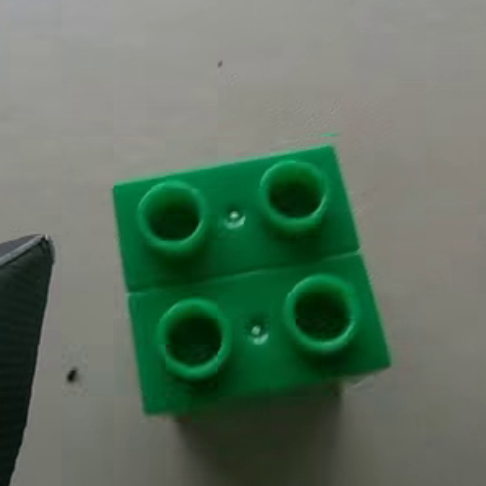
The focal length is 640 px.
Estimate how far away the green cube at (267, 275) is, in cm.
8.9
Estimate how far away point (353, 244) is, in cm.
9.1
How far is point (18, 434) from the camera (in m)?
0.086
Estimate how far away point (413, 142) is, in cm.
13.1
